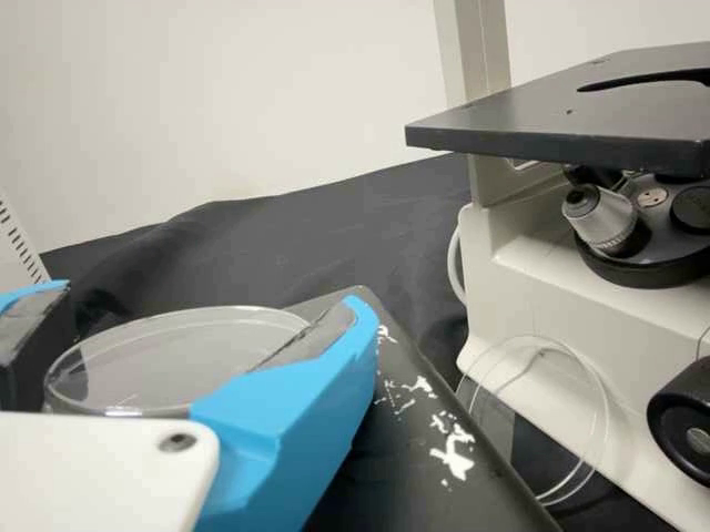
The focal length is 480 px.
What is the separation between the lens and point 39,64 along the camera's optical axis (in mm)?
793

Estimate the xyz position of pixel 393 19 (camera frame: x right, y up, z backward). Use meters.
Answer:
(0.056, 0.368, -0.728)

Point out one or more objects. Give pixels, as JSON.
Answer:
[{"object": "petri dish", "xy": [165, 354]}]

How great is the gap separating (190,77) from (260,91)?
0.114 meters

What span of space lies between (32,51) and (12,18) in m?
0.052

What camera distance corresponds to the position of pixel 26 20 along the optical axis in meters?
0.765

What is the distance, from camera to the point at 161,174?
86.4cm

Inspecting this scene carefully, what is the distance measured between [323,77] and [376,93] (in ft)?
0.290

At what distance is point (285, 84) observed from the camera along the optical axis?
78.0 cm

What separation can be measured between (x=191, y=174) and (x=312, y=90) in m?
0.264

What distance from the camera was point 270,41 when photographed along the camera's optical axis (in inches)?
29.65

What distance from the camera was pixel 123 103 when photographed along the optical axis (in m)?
0.813

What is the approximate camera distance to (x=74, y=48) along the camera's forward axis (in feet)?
2.564

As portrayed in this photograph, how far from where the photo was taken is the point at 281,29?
74.5 centimetres

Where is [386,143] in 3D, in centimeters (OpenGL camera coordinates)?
(5.1, 20.2, -80.3)
